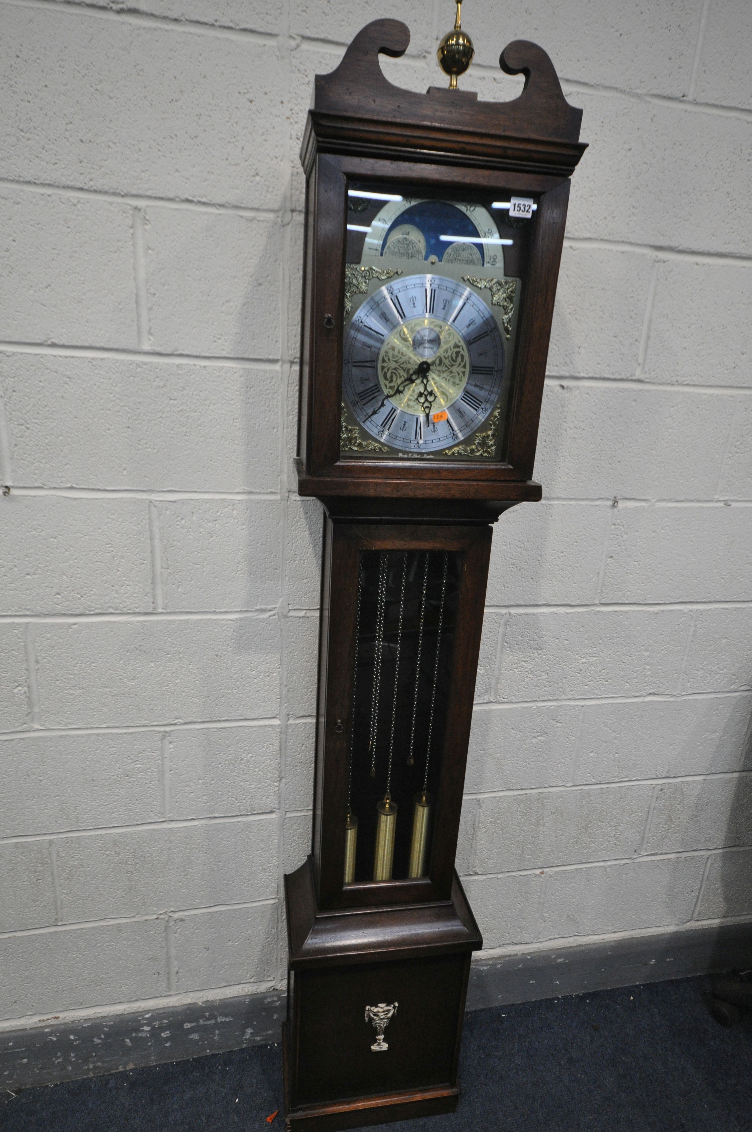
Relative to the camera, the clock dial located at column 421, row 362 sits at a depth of 1.23 m.
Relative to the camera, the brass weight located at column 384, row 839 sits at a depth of 1.54 m.
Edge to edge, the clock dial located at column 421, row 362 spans 0.24 m.
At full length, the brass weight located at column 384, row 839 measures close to 0.16 m.
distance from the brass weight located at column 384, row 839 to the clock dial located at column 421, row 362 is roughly 0.88 m
